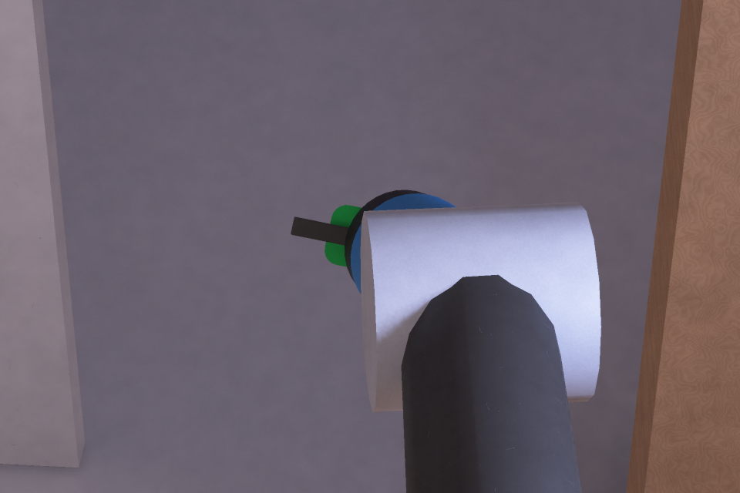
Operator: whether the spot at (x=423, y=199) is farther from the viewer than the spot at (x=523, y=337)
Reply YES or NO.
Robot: YES
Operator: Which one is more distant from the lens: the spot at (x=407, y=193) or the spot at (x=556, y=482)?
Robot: spot at (x=407, y=193)
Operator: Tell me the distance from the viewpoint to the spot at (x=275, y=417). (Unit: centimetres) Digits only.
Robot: 257.7
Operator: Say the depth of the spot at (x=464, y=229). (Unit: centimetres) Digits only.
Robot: 93.8
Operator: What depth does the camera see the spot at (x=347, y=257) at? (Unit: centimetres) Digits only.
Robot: 112.3
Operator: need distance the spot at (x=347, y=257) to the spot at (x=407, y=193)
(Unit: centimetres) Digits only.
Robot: 4.6
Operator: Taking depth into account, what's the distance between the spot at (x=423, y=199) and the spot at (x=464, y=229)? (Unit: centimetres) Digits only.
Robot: 14.1
